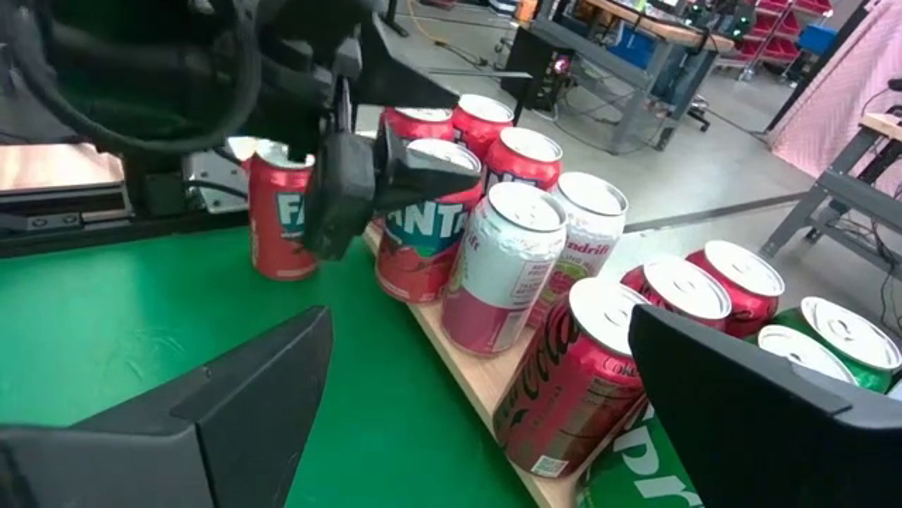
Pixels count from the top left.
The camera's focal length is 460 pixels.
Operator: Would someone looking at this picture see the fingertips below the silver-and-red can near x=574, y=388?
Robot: no
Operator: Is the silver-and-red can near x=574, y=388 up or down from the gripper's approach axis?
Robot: down
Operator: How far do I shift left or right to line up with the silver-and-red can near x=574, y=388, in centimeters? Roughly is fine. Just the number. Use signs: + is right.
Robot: 5
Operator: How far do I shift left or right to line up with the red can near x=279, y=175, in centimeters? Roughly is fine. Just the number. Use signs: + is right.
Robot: -14
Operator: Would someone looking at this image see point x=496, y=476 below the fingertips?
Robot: yes
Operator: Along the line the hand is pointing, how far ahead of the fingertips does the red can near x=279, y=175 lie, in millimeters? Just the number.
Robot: 255
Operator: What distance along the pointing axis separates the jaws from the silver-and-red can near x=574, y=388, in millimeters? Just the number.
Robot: 97
